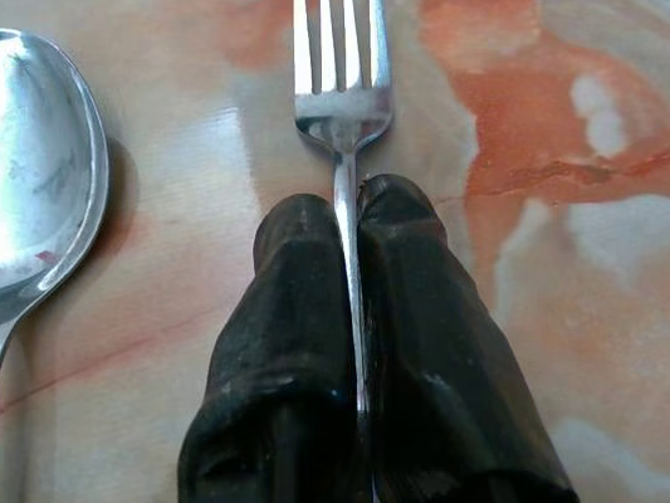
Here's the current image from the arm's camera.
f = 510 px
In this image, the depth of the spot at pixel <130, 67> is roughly 0.136 m.
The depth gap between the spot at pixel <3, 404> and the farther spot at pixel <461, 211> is 0.023 m.
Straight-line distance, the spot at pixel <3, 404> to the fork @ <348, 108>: 0.099 m.
